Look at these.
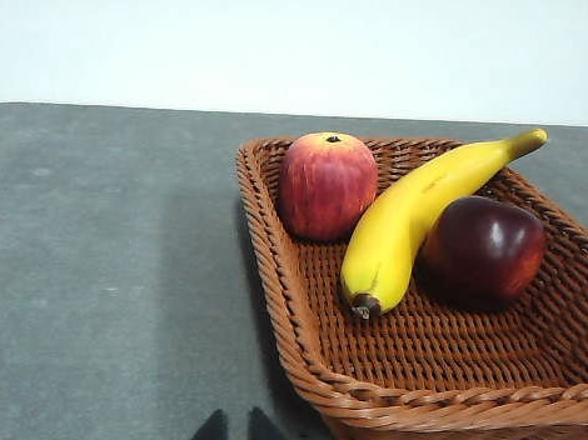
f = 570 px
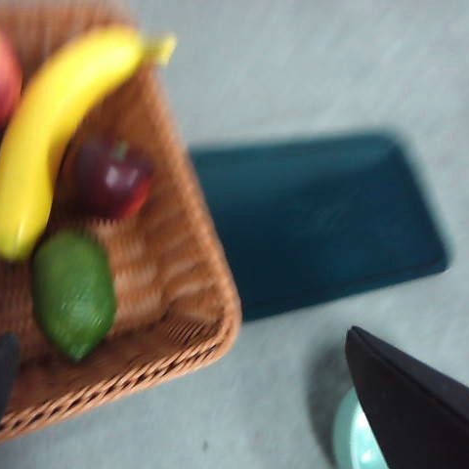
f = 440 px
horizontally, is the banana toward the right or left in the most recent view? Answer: Left
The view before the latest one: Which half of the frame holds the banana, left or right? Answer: Right
